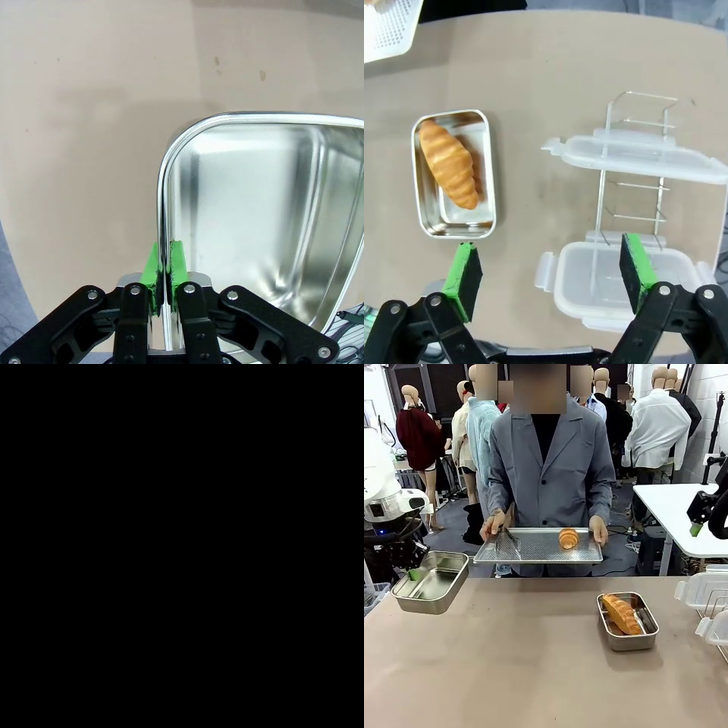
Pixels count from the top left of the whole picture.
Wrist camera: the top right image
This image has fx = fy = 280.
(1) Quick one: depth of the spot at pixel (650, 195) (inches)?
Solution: 15.8 in
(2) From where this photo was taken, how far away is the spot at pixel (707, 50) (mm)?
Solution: 380 mm
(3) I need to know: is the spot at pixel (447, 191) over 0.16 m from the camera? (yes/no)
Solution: yes
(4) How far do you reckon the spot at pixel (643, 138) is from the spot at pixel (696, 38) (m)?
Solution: 0.215 m
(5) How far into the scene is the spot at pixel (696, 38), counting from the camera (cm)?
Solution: 38.2 cm
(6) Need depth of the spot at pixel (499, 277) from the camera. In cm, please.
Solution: 43.7 cm
